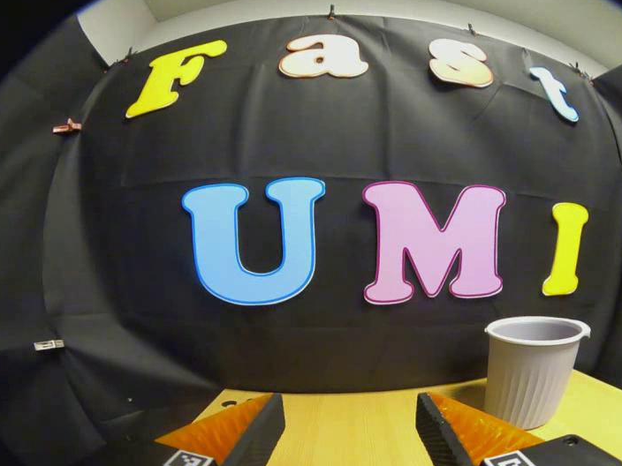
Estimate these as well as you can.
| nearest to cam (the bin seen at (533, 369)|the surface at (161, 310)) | The bin seen at (533, 369) |
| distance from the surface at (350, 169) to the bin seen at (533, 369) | 58.1 cm |
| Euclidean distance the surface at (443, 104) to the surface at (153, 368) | 105.9 cm |
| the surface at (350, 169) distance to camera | 58.9 cm |
